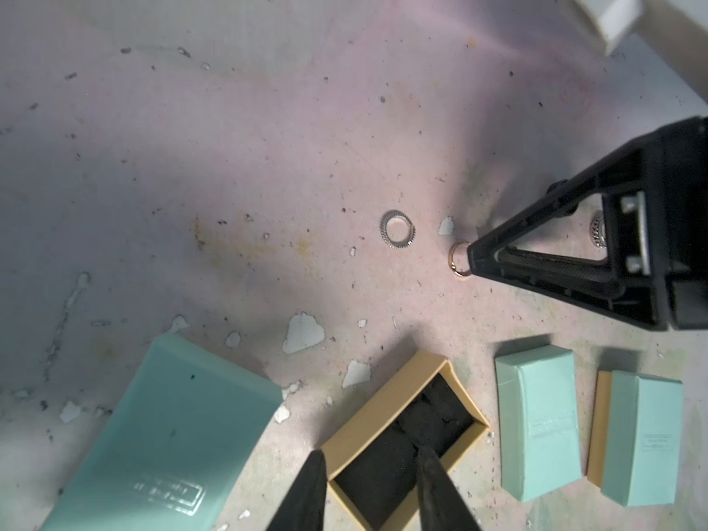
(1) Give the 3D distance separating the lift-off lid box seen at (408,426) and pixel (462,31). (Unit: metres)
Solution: 0.210 meters.
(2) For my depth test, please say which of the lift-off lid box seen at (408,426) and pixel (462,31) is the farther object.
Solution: Pixel (462,31).
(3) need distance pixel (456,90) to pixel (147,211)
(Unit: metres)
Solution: 0.171 meters.
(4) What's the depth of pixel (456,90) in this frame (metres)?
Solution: 0.177 meters.
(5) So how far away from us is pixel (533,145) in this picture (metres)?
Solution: 0.194 meters.
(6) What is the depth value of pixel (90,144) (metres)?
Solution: 0.126 meters.
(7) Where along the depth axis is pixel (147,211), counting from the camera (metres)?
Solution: 0.130 meters.
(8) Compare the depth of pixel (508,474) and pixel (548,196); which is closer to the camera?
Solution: Pixel (548,196).
